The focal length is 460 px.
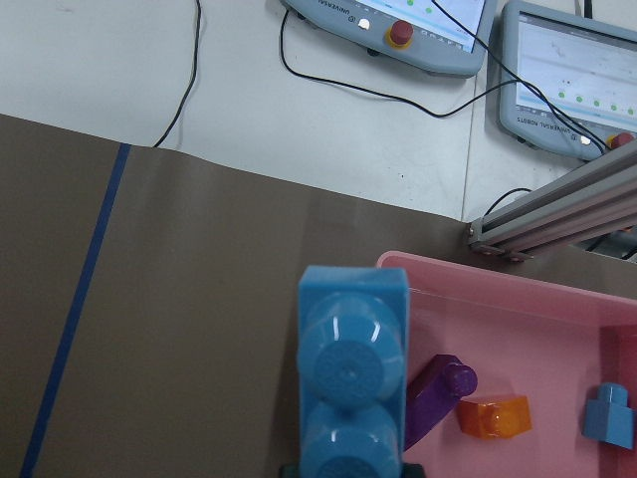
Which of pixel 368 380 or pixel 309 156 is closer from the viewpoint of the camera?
pixel 368 380

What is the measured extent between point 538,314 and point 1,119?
22.60 inches

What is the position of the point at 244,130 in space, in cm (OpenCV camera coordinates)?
(-9.6, -14.3, 59.7)

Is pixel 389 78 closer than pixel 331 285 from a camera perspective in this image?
No

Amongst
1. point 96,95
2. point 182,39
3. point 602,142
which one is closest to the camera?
point 96,95

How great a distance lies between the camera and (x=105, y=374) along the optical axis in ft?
1.341

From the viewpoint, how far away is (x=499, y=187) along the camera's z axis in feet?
2.114

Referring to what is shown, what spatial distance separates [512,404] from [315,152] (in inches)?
14.61

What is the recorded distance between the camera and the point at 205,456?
1.341 ft

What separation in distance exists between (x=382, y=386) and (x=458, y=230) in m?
0.396

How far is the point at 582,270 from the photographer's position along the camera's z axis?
519 millimetres

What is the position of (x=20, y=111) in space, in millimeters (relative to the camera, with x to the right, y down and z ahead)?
(-357, -156, 551)

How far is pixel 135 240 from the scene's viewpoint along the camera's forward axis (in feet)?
1.444

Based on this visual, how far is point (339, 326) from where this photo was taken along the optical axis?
0.423 feet

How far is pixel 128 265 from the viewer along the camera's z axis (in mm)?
434

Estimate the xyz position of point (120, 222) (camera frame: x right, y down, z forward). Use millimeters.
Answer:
(-189, -18, 441)

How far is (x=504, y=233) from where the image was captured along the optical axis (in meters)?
0.433

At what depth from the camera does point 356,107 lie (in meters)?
0.634

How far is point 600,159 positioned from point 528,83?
0.382 metres

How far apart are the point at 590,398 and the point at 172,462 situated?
42.1 cm

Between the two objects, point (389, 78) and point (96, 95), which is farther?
point (389, 78)

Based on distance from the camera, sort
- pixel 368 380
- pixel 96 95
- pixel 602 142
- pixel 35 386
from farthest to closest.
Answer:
pixel 602 142
pixel 96 95
pixel 35 386
pixel 368 380

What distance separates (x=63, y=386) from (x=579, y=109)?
724mm
